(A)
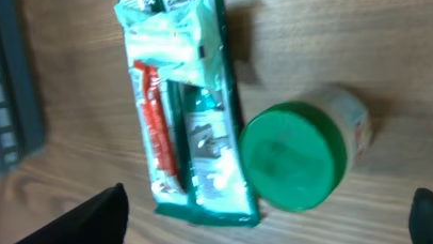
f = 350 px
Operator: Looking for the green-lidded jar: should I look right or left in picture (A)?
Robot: right
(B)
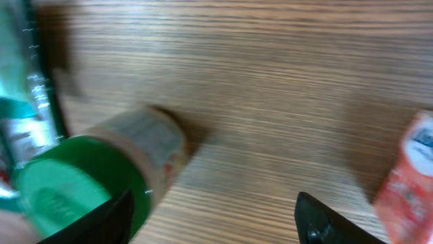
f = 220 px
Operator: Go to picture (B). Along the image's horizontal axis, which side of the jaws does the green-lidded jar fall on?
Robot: left
